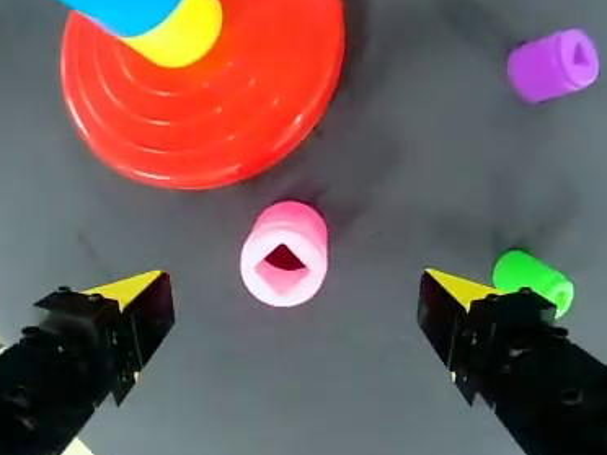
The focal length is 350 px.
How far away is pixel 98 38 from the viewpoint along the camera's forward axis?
0.148 meters

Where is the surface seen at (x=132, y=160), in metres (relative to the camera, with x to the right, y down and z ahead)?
(-0.089, -0.031, 0.162)

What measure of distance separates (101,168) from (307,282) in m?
0.147

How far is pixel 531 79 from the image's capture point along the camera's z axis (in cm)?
14.9

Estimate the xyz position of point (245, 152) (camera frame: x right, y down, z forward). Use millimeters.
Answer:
(-27, -35, 158)

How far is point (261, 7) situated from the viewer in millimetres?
143

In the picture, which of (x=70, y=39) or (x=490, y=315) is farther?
(x=70, y=39)

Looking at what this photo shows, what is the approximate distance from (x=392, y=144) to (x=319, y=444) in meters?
0.224

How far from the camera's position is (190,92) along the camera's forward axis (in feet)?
0.497

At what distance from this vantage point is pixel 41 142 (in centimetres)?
18.6

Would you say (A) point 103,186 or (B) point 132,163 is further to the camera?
(A) point 103,186

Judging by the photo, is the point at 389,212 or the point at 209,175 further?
the point at 389,212

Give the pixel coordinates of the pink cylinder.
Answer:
(284, 255)

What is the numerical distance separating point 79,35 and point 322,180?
0.170 metres

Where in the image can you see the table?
(345, 429)

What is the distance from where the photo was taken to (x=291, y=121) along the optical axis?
15.4cm

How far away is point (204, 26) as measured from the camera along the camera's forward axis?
129 millimetres

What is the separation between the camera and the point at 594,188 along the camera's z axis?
0.178 m

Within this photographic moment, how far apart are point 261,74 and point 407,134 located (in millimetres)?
84
